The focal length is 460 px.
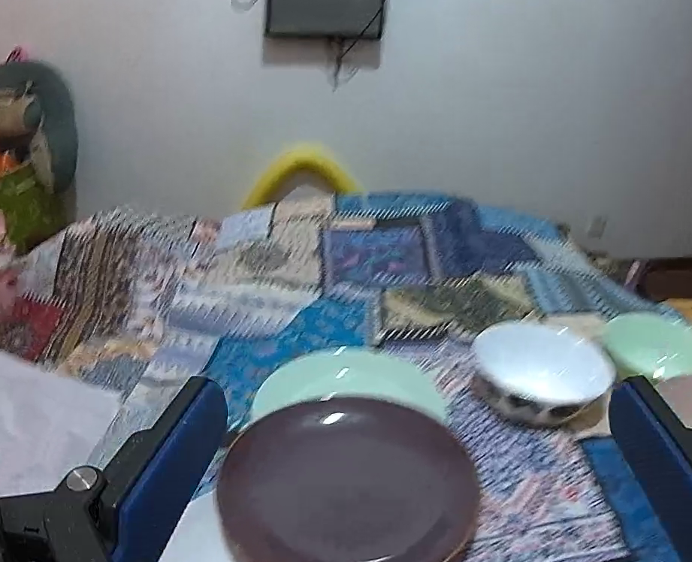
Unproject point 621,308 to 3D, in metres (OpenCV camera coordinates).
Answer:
(0.412, 0.047, 0.607)

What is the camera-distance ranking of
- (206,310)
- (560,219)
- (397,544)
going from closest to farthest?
(397,544)
(206,310)
(560,219)

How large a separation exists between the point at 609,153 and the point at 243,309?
1674 mm

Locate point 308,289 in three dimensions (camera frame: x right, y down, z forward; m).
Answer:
(-0.059, 0.014, 0.719)

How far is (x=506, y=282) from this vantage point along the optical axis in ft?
2.257

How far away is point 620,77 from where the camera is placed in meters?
1.491

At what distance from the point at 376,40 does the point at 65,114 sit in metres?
1.128

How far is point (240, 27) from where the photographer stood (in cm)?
135.5

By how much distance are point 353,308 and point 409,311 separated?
0.075 metres

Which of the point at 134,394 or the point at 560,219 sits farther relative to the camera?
the point at 560,219

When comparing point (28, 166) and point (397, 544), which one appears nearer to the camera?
point (397, 544)

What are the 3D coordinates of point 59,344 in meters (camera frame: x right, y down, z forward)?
(-0.534, 0.123, 0.730)

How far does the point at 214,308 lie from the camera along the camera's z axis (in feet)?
2.158

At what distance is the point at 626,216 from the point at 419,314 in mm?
1702

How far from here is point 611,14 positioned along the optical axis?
1.370 meters

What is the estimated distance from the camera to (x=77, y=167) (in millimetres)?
1501

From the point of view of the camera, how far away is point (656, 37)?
4.619 ft

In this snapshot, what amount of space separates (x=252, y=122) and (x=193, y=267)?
32.10 inches

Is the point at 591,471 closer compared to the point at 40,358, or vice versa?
the point at 591,471

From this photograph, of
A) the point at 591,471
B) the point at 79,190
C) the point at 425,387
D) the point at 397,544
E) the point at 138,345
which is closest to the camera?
the point at 397,544

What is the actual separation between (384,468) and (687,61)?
7.046 ft

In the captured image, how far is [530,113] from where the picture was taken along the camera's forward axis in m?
1.551

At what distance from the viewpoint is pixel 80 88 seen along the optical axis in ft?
4.511
